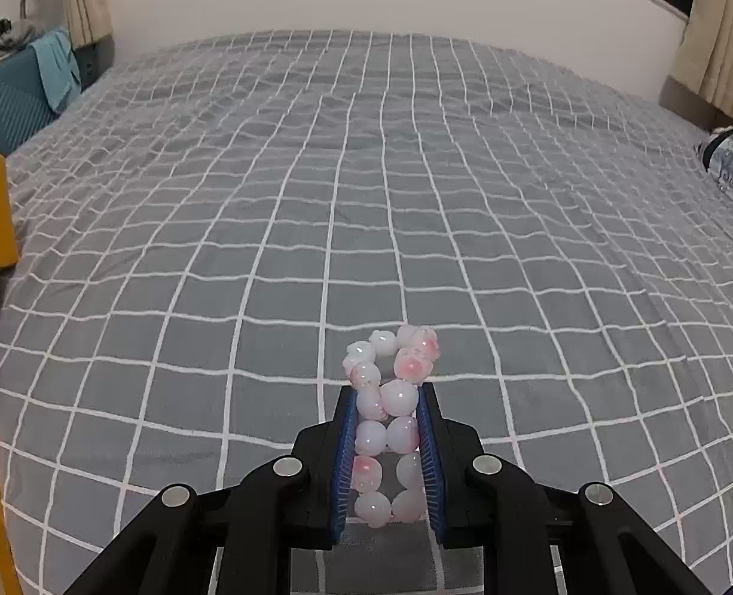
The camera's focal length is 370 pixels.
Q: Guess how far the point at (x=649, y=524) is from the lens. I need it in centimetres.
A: Close to 12.5 cm.
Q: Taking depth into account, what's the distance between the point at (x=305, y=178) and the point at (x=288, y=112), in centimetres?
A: Estimated: 22.7 cm.
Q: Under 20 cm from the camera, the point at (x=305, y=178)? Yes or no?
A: no
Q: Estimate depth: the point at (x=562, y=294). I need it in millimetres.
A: About 246 mm from the camera.
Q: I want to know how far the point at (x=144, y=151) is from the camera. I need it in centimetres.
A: I'd say 41.9 cm.
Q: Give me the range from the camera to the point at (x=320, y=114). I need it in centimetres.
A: That's 50.1 cm.
